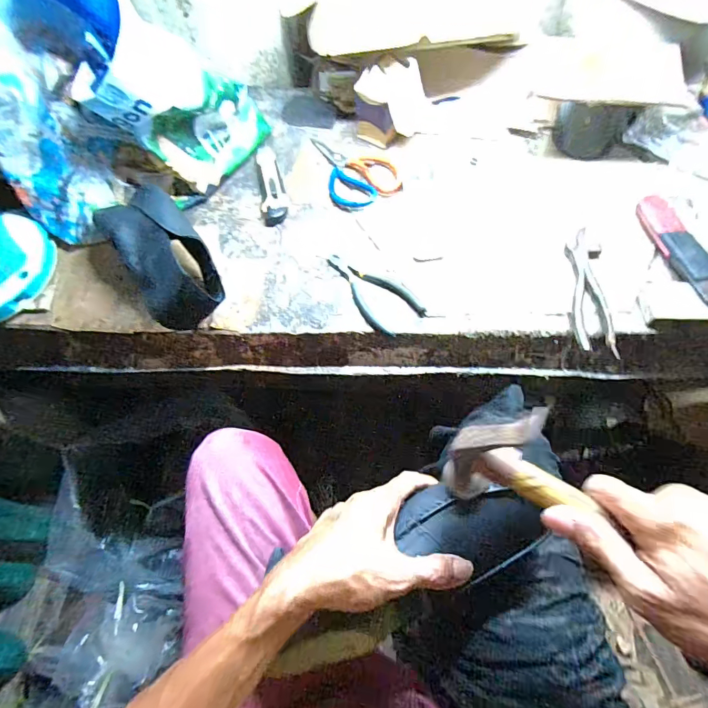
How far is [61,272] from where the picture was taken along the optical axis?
582 mm

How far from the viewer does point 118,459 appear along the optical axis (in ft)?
2.714

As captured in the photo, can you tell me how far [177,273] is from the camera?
51.4 centimetres

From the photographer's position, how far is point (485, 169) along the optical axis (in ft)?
2.066

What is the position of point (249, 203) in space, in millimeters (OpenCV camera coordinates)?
(-160, -229, 637)

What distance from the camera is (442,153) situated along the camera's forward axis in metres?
0.649

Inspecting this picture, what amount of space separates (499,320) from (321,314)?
0.224 m

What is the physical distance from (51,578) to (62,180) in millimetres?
692

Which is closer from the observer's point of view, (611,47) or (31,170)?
(31,170)

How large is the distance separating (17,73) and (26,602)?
2.814 ft

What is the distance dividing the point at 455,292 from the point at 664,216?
0.939 ft

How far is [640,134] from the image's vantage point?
0.620 metres

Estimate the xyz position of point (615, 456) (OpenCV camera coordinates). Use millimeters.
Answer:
(585, 229, 935)

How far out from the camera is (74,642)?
575 millimetres

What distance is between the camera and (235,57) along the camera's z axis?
797 mm

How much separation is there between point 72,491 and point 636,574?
0.848 metres

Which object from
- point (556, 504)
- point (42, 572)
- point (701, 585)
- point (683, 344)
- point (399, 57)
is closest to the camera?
point (701, 585)

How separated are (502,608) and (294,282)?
43.7 centimetres

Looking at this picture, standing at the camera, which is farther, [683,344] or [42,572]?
[42,572]

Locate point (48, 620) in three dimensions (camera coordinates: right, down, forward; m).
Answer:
(-0.558, 0.487, 0.763)

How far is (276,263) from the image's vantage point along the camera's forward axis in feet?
1.912

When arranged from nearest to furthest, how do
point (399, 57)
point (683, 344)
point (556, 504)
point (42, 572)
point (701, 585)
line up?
point (701, 585) → point (556, 504) → point (683, 344) → point (399, 57) → point (42, 572)

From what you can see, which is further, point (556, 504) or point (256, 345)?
point (256, 345)
